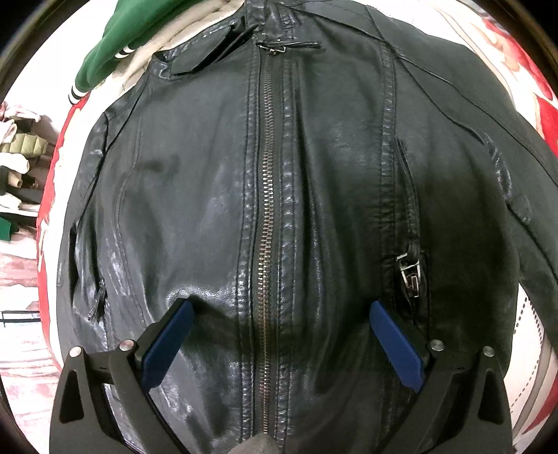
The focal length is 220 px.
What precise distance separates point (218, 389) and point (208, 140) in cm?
17.0

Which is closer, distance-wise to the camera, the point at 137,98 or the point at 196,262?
the point at 196,262

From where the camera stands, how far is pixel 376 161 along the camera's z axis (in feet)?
0.34

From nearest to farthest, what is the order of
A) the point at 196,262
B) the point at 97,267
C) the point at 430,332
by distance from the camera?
the point at 430,332, the point at 196,262, the point at 97,267

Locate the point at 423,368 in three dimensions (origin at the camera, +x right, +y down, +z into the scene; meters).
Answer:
(0.050, 0.046, 0.052)

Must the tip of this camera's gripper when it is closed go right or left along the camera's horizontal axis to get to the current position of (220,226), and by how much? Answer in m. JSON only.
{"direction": "left", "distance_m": 0.035}

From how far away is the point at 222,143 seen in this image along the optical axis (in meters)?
0.13

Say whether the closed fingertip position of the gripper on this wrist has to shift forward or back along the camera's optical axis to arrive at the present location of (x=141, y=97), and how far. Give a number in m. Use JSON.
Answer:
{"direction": "forward", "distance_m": 0.065}

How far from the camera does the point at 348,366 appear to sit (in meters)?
0.10

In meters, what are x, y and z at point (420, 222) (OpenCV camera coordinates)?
(0.074, -0.008, 0.096)

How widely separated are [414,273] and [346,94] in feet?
0.38

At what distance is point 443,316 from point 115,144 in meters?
0.35

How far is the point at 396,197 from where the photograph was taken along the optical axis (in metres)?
0.10

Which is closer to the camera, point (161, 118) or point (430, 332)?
point (430, 332)

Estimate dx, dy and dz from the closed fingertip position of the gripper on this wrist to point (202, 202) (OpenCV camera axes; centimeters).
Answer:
(-5.0, -5.7, 0.1)

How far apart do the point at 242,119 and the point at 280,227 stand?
82 mm

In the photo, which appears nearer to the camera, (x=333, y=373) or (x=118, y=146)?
(x=333, y=373)

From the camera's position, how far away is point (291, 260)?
0.354 feet

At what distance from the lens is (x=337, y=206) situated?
0.357ft

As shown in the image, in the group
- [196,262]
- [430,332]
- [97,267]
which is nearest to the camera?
[430,332]

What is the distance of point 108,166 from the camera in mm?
191

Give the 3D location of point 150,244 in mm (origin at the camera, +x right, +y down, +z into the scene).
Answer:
(-98, 6, 141)

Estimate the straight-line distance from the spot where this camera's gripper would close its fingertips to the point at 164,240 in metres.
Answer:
0.09

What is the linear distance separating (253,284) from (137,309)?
4.34 inches

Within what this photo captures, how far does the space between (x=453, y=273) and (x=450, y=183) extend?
0.166 ft

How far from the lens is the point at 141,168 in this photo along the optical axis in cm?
16.2

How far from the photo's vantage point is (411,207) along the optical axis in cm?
9.8
